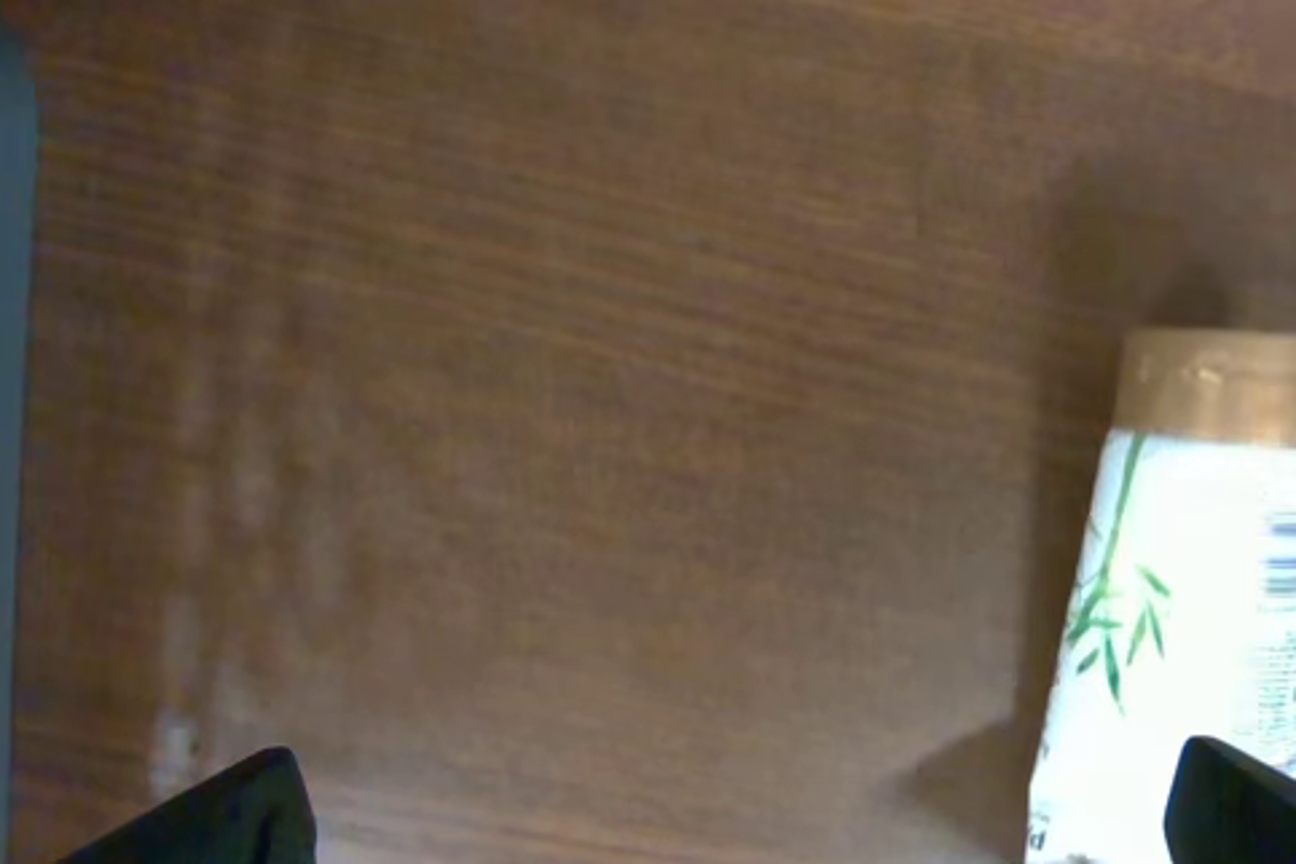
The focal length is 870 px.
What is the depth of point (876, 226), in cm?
24.1
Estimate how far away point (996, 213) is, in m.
0.24
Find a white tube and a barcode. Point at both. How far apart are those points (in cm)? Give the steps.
White tube: at (1173, 631), depth ≈ 20.6 cm
Barcode: at (1281, 570), depth ≈ 19.9 cm
Gap across the image ≈ 2.6 cm
Depth gap = 20.6 - 19.9 = 0.7 cm
Straight-line distance = √(gap across the image² + depth gap²) = √(2.6² + 0.7²) = 2.7 cm
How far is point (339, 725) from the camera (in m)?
0.27
